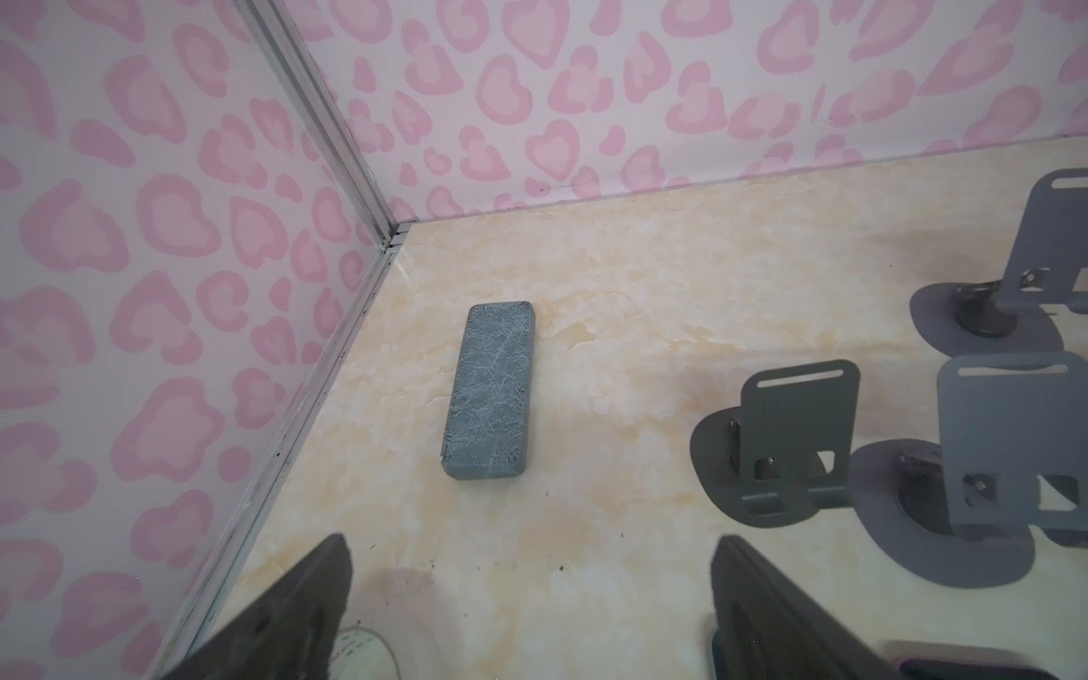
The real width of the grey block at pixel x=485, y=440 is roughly 6.6 cm.
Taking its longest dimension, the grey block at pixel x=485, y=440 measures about 15.9 cm.
